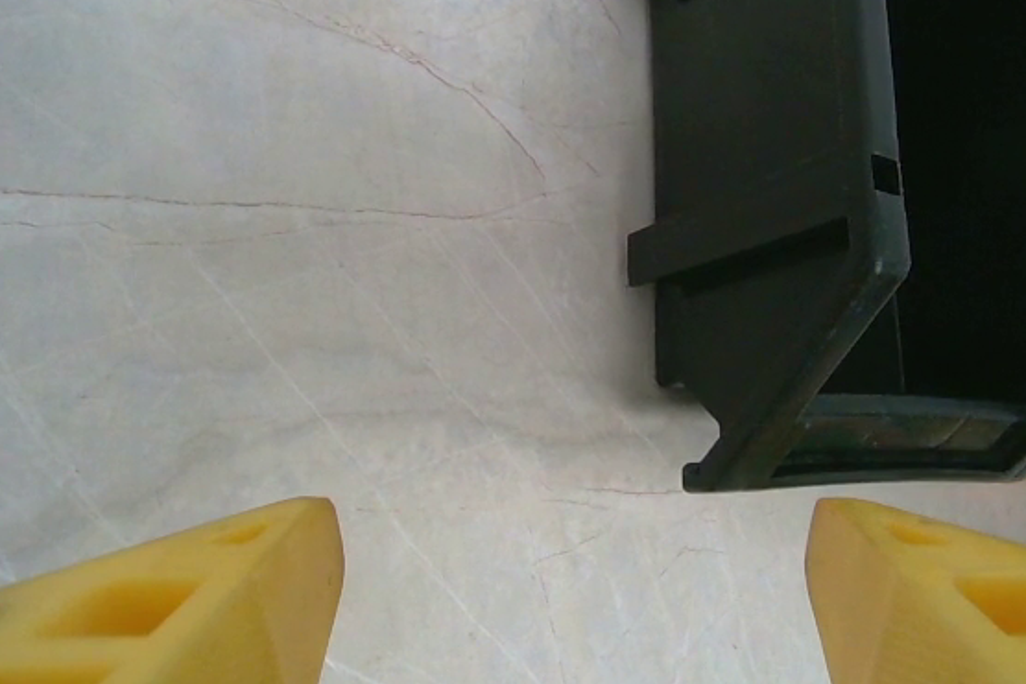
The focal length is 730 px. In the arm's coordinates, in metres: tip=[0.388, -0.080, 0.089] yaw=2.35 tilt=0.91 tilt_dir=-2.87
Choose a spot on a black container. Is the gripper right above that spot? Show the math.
Black container: pixel (901, 253)
Spot straight below the gripper: (395, 522)
Gap right in the image ≈ 0.059 m
Gap up in the image ≈ 0.046 m
Image right, in the arm's axes = (cos(yaw), sin(yaw)) = (cos(2.35), sin(2.35)) = (-0.703, 0.711)
Image up, in the arm's axes = (-sin(yaw), cos(yaw)) = (-0.711, -0.703)
Move = gap right × image right + gap up × image up = 0.059 × (-0.703, 0.711) + 0.046 × (-0.711, -0.703) = (-0.074, 0.010) m
Goal = tip + move = (0.388, -0.080) + (-0.074, 0.010) = (0.314, -0.070) m
Length of the move = √((-0.074)² + 0.010²) = 0.075 m
Lined up (within 0.02 m)? 0.075 ≥ 0.02, so no
